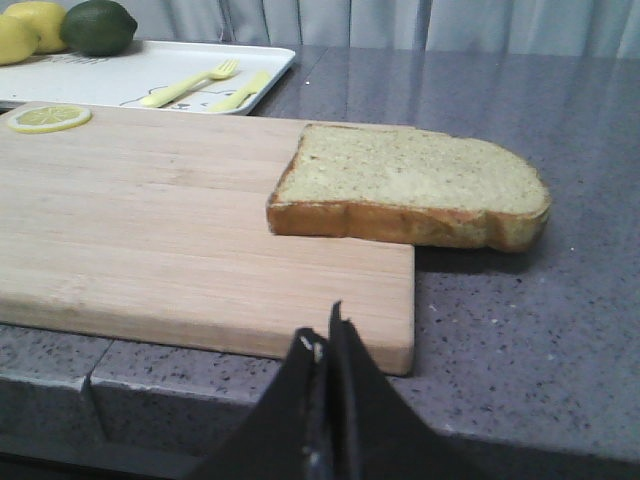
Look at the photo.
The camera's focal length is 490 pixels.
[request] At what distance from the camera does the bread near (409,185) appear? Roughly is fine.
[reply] 26 cm
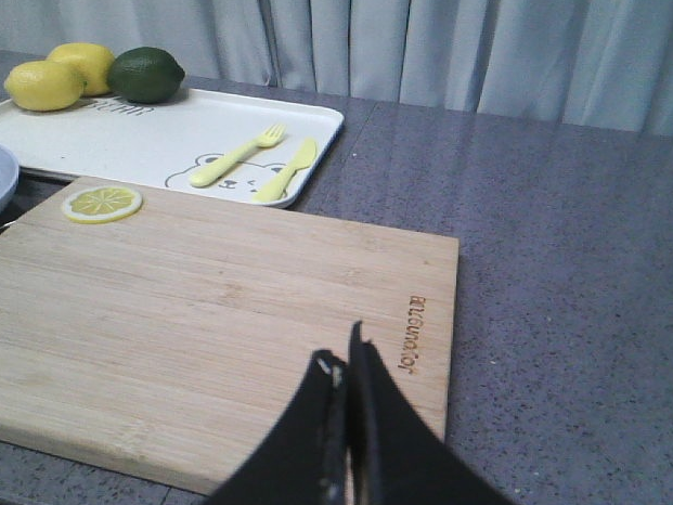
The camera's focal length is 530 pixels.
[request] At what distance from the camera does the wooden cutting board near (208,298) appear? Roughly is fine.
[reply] 34 cm
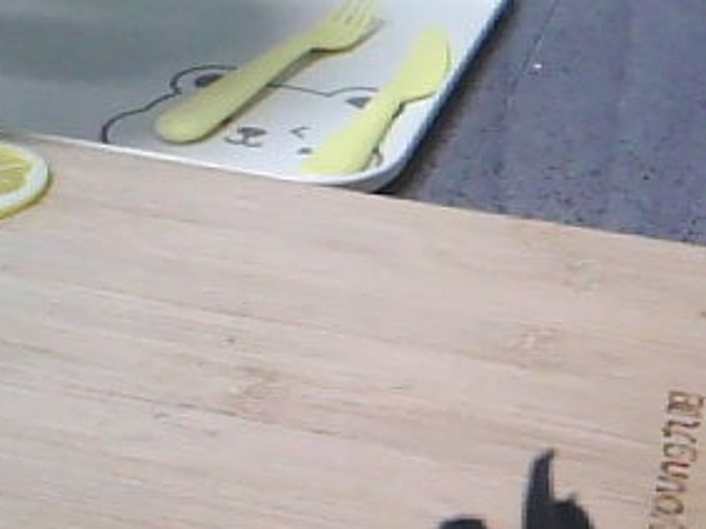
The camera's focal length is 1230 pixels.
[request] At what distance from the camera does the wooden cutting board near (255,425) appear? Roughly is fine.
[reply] 34 cm
